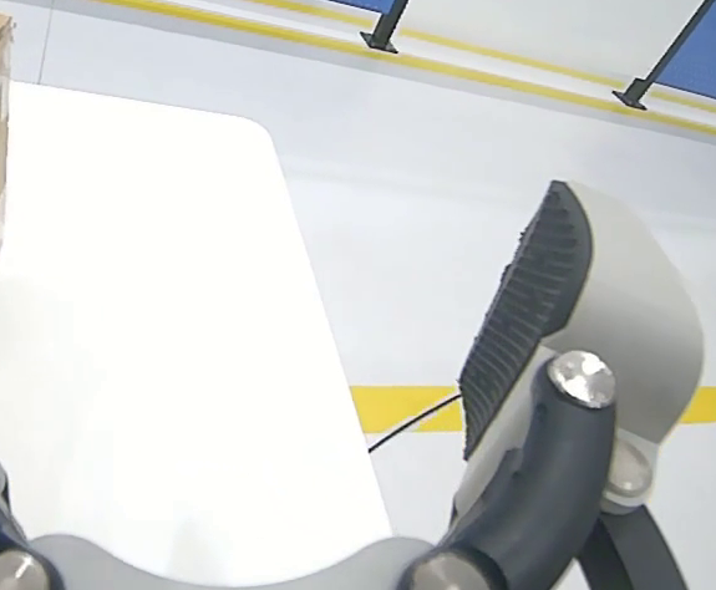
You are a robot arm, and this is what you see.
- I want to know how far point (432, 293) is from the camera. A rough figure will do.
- 1.5 m
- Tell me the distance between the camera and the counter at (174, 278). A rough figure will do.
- 0.4 m
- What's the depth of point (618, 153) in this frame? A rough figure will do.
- 2.4 m
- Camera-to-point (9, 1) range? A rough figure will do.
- 1.6 m
